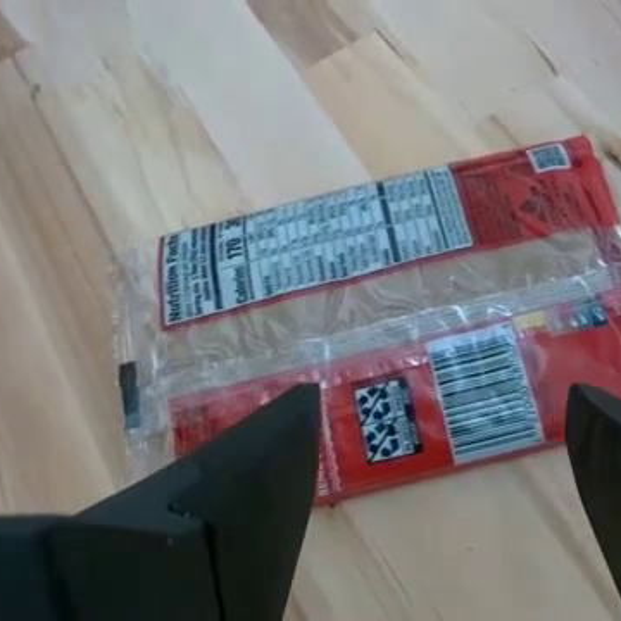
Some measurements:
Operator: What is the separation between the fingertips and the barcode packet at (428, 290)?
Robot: 79 millimetres
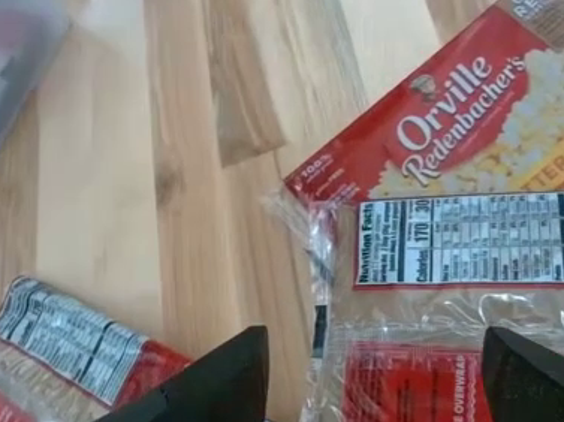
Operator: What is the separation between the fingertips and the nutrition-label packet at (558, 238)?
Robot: 114 millimetres
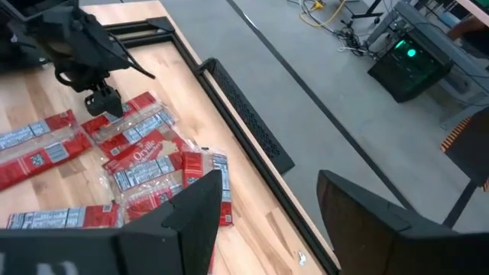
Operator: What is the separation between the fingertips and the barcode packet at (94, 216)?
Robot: 428 millimetres
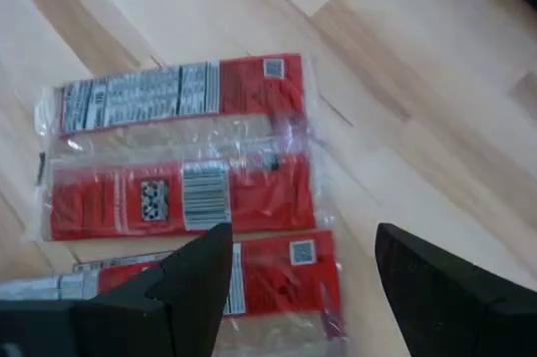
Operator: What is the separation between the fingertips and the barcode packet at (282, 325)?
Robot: 90 millimetres
